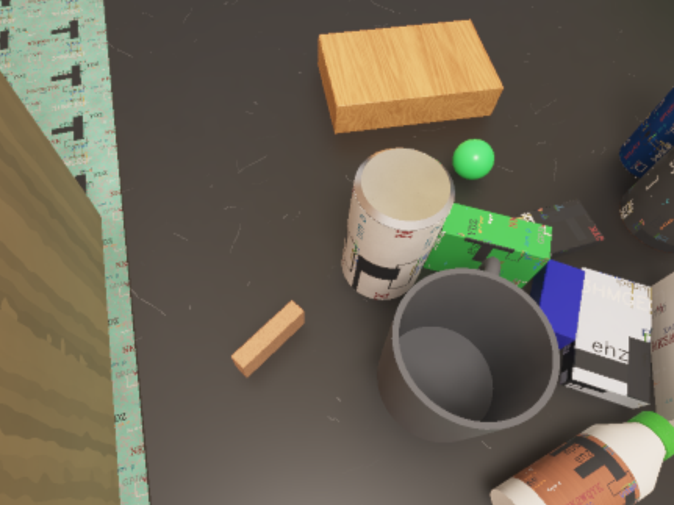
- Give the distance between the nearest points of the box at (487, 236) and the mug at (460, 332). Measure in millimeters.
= 13
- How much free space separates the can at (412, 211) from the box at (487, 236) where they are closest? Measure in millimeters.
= 5
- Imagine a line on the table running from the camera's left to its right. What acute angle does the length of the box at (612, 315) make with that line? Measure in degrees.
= 72
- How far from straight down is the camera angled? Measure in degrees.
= 28
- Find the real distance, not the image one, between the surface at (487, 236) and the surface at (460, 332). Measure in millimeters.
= 80
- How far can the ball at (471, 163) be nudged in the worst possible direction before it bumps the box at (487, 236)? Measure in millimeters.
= 69
